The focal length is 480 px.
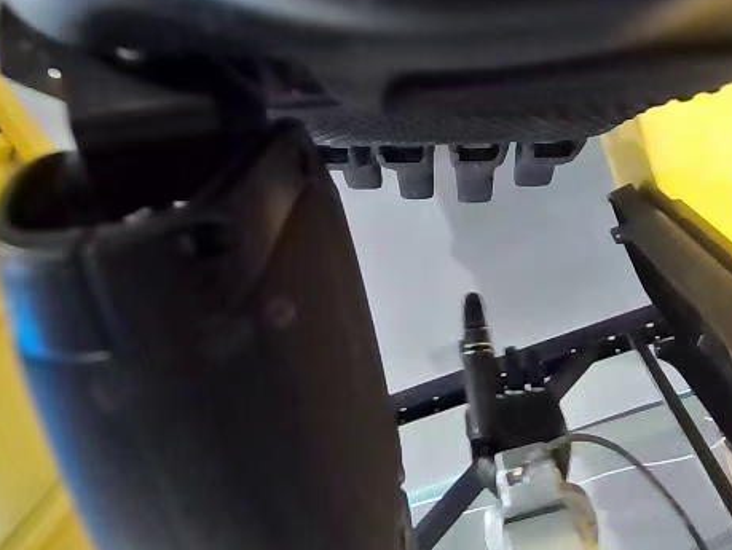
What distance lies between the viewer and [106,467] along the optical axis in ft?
0.183

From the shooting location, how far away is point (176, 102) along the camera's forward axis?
54 millimetres

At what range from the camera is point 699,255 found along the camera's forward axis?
0.944ft

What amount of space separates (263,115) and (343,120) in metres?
0.014

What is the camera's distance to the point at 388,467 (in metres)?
0.078

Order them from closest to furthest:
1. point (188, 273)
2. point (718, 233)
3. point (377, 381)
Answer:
point (188, 273), point (377, 381), point (718, 233)

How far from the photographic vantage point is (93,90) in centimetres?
5.5

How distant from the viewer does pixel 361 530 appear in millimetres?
72

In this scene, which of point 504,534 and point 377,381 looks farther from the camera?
point 504,534

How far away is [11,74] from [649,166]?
398 mm

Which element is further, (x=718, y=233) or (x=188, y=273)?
(x=718, y=233)

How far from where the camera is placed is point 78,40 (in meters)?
0.056

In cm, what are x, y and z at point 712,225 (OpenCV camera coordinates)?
(21.6, -3.1, 28.4)

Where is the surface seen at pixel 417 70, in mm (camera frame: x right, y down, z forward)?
(6, -24, 56)

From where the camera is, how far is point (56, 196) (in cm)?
5.6

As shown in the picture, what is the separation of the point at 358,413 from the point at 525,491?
1.183 ft

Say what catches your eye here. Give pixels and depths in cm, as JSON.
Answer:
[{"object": "housing", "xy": [728, 341], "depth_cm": 25.3}]

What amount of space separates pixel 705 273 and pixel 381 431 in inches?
11.30
